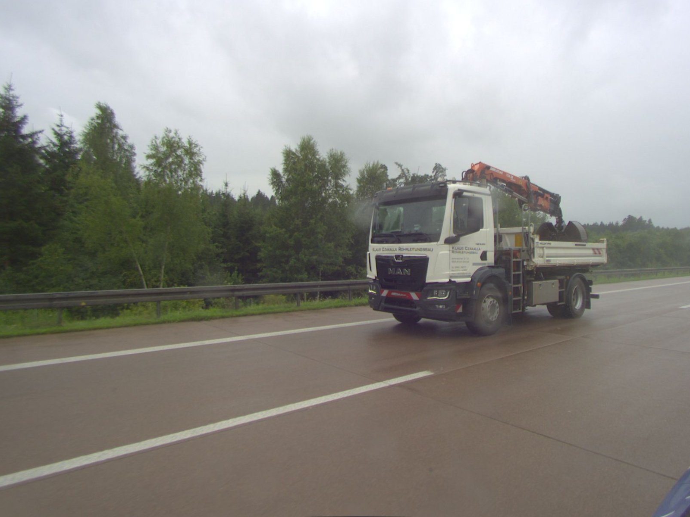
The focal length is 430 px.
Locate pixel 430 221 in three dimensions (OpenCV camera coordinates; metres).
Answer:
(1.99, -0.82, 9.88)

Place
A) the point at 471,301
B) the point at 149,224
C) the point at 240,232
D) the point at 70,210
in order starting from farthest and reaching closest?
1. the point at 240,232
2. the point at 70,210
3. the point at 149,224
4. the point at 471,301

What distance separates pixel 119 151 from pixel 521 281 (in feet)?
128

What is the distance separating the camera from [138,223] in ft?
78.1

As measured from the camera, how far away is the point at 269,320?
10.0 m

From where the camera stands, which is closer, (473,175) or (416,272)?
(416,272)

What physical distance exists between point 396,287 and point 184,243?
19.3 meters

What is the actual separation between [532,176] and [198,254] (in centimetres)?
2373

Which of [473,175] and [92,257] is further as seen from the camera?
[92,257]

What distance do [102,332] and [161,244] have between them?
1819 cm

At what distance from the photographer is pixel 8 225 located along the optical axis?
22902 millimetres

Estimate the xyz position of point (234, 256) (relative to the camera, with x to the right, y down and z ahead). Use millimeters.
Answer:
(-9011, -155, 35421)

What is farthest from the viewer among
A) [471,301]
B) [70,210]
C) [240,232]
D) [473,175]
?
[240,232]

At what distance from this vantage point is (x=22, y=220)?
22.5 m

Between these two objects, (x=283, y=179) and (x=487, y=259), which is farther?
(x=283, y=179)

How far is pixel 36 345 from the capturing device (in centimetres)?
882

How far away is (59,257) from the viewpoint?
2322 centimetres

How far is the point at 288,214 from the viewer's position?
32046 millimetres

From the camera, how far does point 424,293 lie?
27.5 feet

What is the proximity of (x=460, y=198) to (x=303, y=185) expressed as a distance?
69.3ft

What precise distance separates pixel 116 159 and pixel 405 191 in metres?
35.9

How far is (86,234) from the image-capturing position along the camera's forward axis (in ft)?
75.0

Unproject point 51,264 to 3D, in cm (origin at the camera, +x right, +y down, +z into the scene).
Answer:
(-1553, 28, 2321)
